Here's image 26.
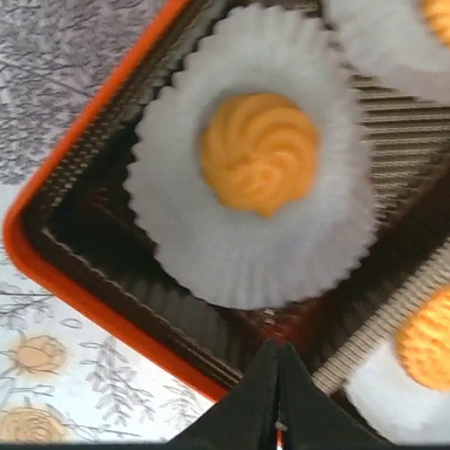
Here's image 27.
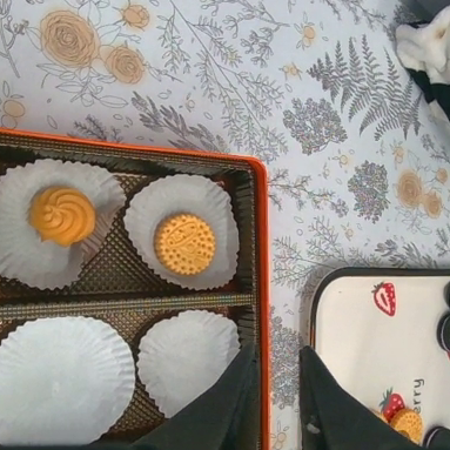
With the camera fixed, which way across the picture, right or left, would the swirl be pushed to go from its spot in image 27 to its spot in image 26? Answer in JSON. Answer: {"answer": "right"}
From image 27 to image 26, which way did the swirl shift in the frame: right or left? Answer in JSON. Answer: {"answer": "right"}
